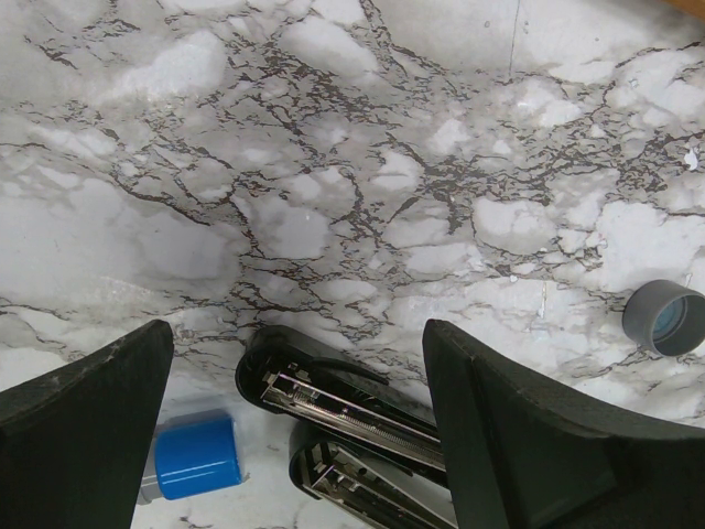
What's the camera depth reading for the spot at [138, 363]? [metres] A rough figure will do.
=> I'd say 0.12m.
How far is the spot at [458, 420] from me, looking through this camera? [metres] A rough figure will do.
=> It's roughly 0.12m from the lens.
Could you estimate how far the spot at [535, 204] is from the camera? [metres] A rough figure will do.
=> I'd estimate 0.20m.
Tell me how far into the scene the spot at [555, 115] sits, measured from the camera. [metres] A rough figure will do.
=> Roughly 0.19m from the viewpoint.
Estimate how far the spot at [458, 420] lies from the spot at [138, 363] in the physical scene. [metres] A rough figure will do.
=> It comes to 0.08m.
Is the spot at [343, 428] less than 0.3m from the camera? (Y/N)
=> Y
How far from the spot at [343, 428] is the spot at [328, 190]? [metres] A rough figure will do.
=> My estimate is 0.09m.
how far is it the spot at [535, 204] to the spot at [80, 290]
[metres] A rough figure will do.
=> Close to 0.19m.
